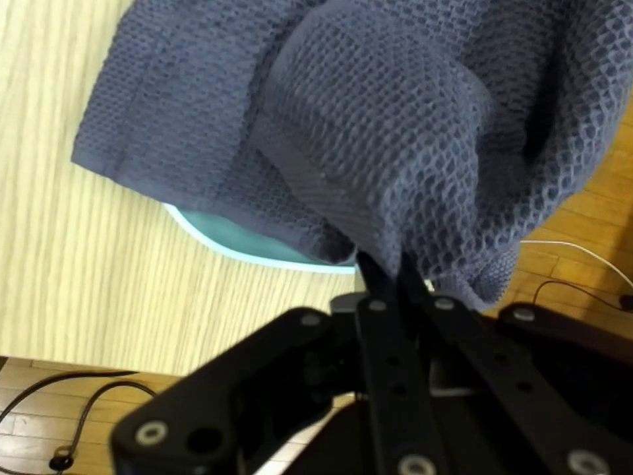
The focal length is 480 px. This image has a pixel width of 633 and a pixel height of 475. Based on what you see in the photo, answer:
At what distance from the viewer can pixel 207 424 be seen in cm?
8.5

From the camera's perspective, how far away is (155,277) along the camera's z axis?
260mm

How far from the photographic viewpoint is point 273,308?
0.28 m

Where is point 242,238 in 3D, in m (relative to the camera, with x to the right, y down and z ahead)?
(-0.038, 0.000, 0.246)

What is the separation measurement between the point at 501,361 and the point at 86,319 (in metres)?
0.23

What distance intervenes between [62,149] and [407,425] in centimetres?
21.7

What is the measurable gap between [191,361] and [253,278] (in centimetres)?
6.2

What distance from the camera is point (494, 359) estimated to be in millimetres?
99

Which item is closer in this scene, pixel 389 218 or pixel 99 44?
pixel 389 218

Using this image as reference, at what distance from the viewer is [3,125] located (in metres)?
0.22

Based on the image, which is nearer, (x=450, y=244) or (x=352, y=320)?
(x=352, y=320)

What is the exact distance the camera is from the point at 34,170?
228 millimetres

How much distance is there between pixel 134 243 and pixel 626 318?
1.47m

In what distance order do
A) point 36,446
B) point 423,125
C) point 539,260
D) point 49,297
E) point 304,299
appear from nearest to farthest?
point 423,125 → point 49,297 → point 304,299 → point 36,446 → point 539,260

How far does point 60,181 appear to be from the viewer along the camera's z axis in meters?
0.23

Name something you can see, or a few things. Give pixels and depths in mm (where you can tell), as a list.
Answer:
- towel (359, 105)
- dish (239, 243): 242 mm

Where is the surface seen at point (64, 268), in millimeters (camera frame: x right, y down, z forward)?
(-132, 16, 246)

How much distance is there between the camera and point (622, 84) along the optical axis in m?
0.16
